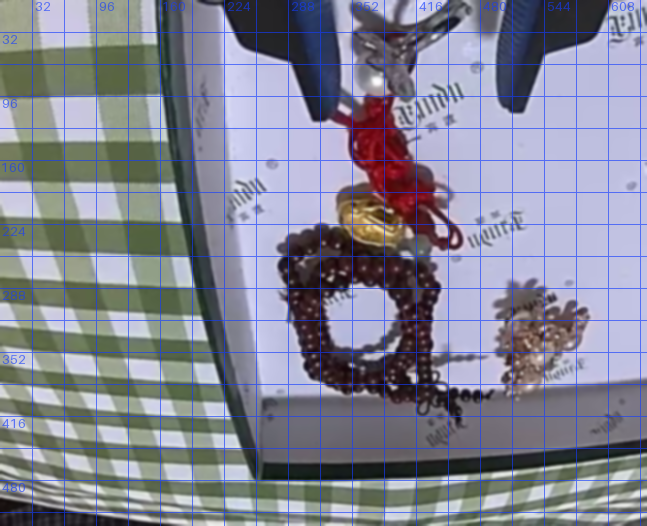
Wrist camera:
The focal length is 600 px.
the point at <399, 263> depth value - 17.2 centimeters
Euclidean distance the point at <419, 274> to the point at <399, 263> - 0.9 centimeters
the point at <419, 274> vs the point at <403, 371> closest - the point at <419, 274>
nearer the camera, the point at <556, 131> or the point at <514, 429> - the point at <556, 131>
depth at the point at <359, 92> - 14.3 centimeters
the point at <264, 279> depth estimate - 19.0 centimeters
